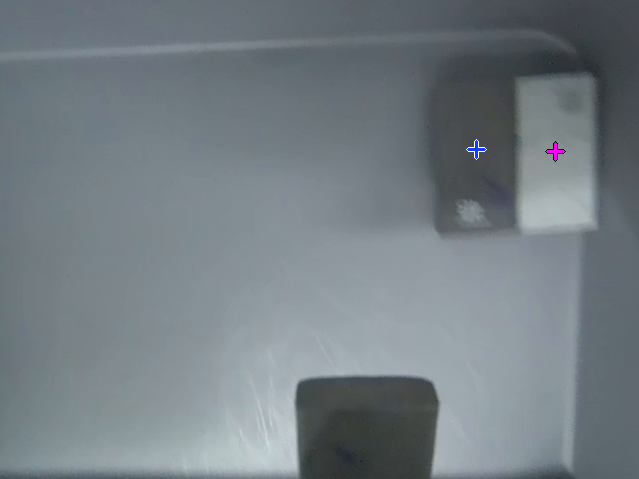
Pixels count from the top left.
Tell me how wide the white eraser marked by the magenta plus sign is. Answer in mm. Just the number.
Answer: 25
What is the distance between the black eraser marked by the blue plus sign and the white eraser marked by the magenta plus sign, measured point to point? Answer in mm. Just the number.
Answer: 25
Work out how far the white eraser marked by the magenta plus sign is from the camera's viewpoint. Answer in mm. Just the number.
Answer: 150
